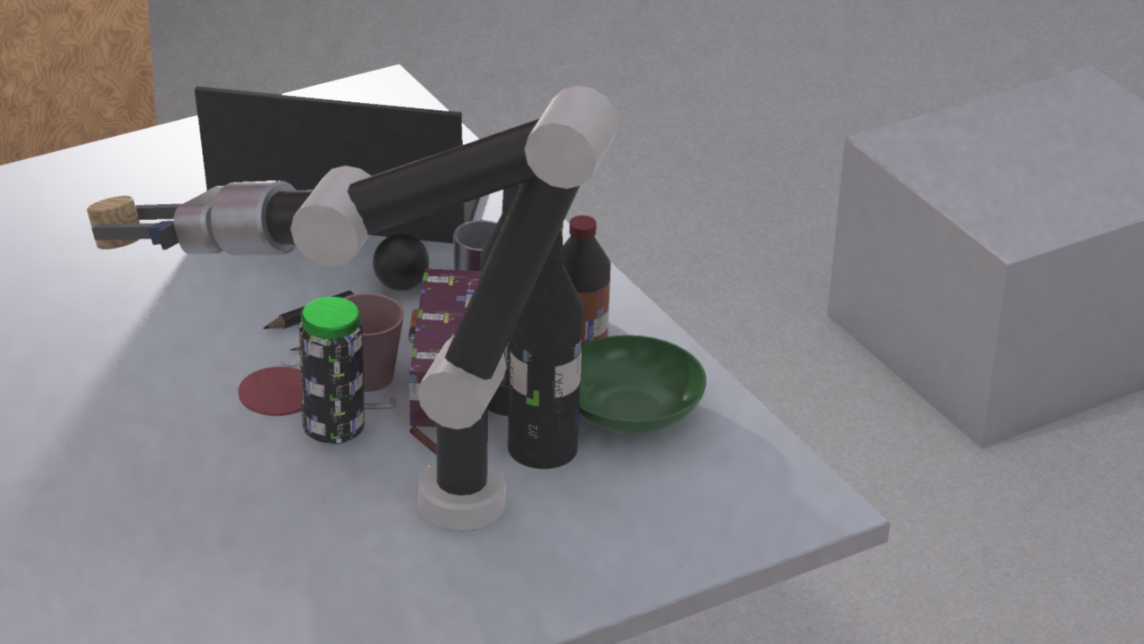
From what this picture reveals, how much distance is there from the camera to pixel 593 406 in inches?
116.69

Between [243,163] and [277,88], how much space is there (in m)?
2.169

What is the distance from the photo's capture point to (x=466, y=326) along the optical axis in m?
2.663

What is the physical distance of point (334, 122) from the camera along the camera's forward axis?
3.129 meters

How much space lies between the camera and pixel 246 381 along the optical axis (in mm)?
2985

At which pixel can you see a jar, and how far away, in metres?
[332,370], 2.839 metres

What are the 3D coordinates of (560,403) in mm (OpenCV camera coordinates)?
(-12, 86, 2832)

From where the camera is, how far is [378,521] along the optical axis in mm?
2795

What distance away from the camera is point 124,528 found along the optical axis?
2.773 metres

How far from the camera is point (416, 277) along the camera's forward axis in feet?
10.234

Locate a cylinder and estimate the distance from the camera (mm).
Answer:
[113, 216], 2727 mm

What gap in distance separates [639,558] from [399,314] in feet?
1.378

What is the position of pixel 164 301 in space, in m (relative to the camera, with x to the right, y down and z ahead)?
(-0.474, -0.023, 3.118)

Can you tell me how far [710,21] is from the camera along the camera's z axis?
5626 mm

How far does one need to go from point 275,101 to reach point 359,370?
41.8 centimetres

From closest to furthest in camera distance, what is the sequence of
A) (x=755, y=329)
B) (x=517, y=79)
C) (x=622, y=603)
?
(x=622, y=603) → (x=755, y=329) → (x=517, y=79)

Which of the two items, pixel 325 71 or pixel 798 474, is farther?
pixel 325 71

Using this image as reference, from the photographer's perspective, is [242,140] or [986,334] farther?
[986,334]

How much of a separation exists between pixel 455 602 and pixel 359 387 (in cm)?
30.1
